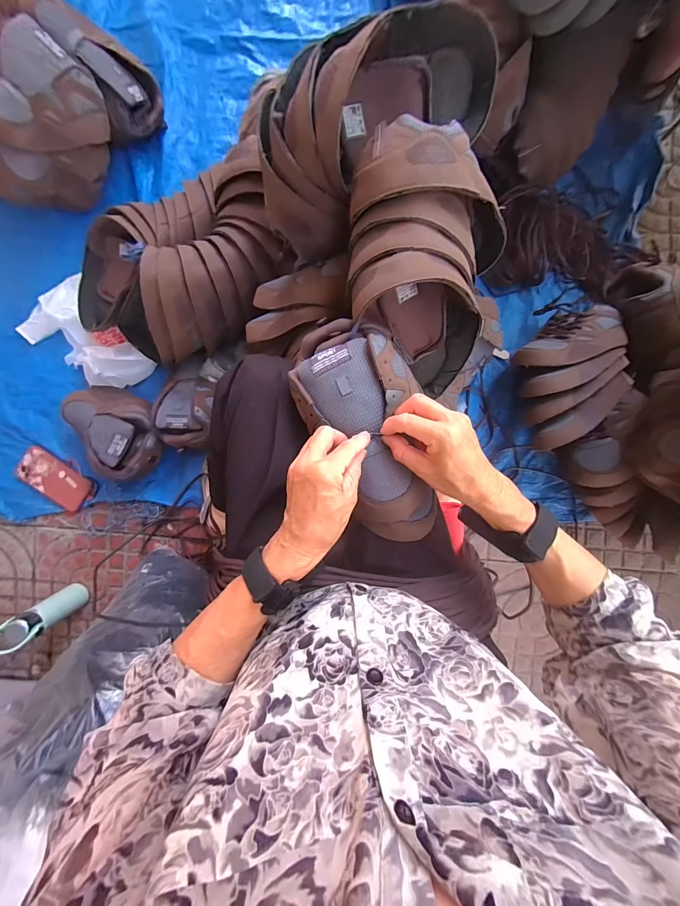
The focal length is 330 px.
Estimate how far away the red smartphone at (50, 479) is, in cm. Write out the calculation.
Opposite edges: (22, 457), (86, 501)
Real span across the line of sight ≈ 17.2 cm
Span in the image = √((86 − 22)² + (501 − 457)²) = 78 px
Depth = focal length × real span ÷ span in the image = 330 × 17.2 ÷ 78 = 72.8 cm
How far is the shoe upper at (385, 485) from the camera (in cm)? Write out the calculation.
Opposite edges: (323, 348), (409, 541)
Real span across the line of sight ≈ 22.4 cm
Span in the image = √((409 − 323)² + (541 − 348)²) = 211 px
Depth = focal length × real span ÷ span in the image = 330 × 22.4 ÷ 211 = 35.0 cm
